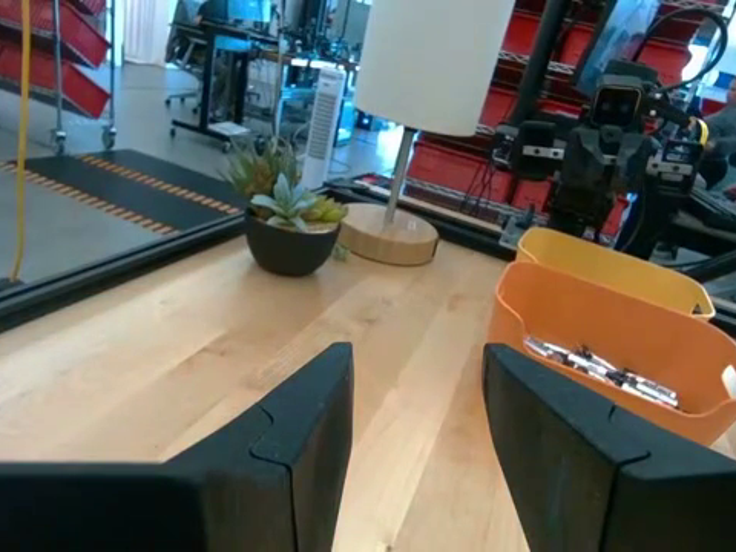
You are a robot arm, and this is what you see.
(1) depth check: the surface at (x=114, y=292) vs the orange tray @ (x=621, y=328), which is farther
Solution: the orange tray @ (x=621, y=328)
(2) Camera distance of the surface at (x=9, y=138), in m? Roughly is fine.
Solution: approx. 3.41 meters
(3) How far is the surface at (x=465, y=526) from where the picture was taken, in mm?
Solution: approx. 279 millimeters
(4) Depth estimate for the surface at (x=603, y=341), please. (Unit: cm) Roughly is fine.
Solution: approx. 51 centimeters
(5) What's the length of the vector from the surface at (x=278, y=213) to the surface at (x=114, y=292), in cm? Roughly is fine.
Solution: approx. 16 centimeters
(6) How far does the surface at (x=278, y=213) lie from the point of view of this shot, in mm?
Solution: approx. 476 millimeters
